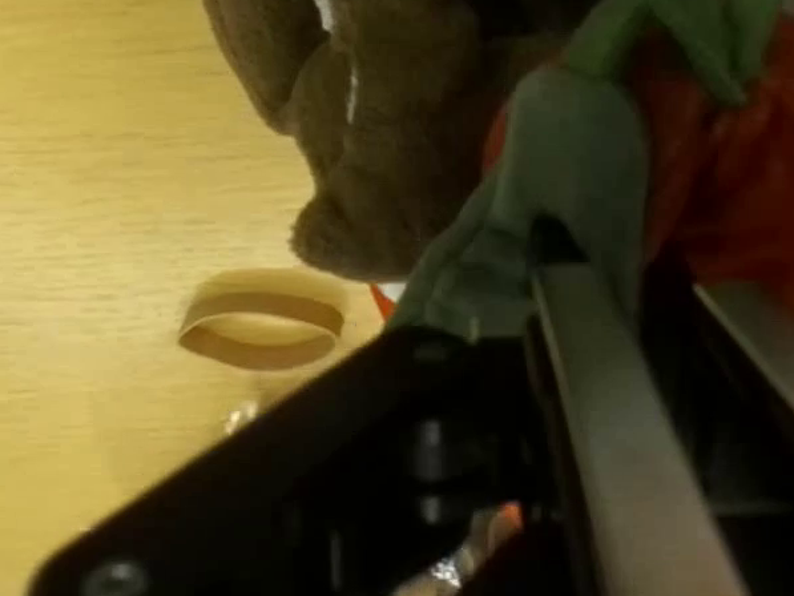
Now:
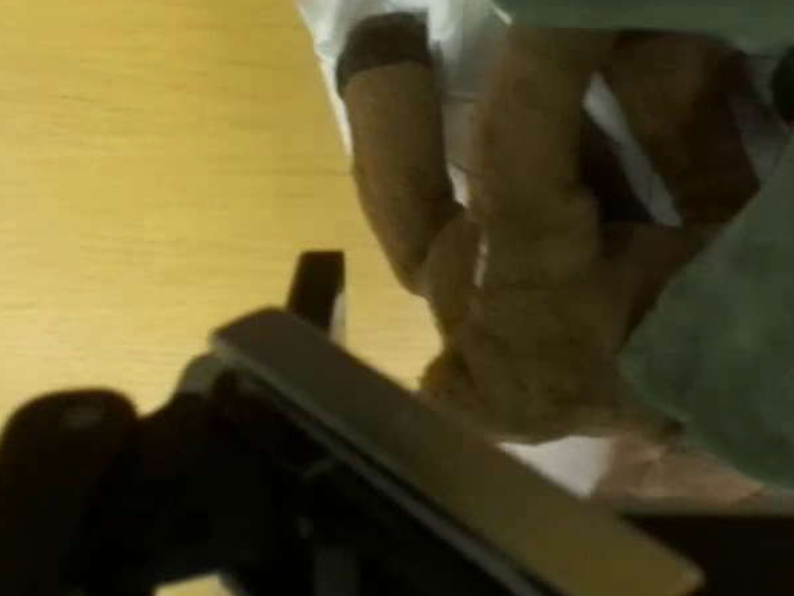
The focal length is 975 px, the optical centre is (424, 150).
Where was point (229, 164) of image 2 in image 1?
[133, 45]
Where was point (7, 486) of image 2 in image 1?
on the gripper
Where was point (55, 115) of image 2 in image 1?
out of view
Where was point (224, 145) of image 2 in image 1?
[124, 25]
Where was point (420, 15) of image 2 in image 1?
out of view
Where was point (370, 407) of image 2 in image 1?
on the gripper
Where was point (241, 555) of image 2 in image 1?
on the gripper
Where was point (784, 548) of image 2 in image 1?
on the gripper
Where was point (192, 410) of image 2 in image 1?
on the gripper
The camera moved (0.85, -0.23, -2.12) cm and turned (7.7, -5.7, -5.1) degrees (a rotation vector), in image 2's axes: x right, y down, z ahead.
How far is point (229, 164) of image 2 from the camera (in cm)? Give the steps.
Same point in image 1: (133, 45)
Lens distortion: small
Corrected for the turn = (133, 45) rotated by (-7.7, 5.7, 5.1) degrees = (242, 157)
Shift in x = 242 - 229 = 13 px
Pixels from centre = 242 - 424 = -182 px
Depth = (focal length * move right - pixels from centre * move ahead) / shift = (975 * 0.85 - (-182) * (-2.12)) / 13 = (828.75 - 385.84) / 13 = 442.91 / 13 = 34.1 cm
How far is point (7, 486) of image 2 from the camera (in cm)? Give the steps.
Same point in image 1: it moves with the camera, so can't triangulate
Depth: about 9.2 cm
